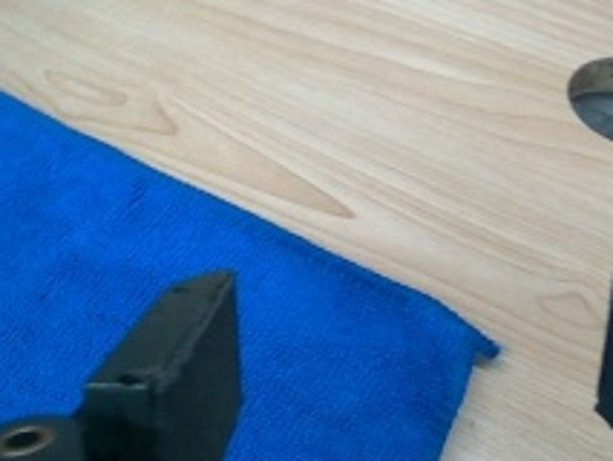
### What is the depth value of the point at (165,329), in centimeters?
~8.1 centimeters

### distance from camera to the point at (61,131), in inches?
~8.9 inches

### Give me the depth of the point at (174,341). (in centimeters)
~7.7 centimeters

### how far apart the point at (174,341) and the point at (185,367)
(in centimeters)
~0.4 centimeters

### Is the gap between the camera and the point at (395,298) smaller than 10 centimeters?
no

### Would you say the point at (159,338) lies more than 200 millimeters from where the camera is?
no

